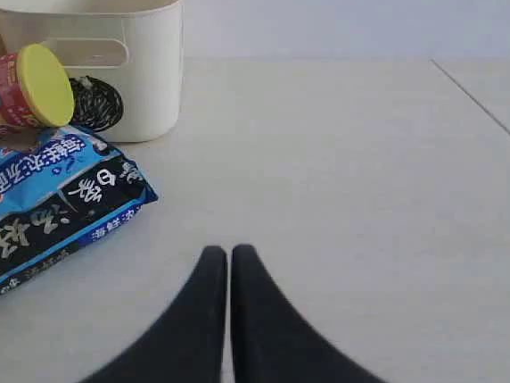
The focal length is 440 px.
- estimated depth of the circle-marked bin seen at (107,16): 379 millimeters.
- the circle-marked bin seen at (107,16) lateral offset from the jaws: 104 millimeters to the left.
- wrist frame vert delta from the tool axis to the circle-marked bin seen at (107,16): 53 millimeters up.
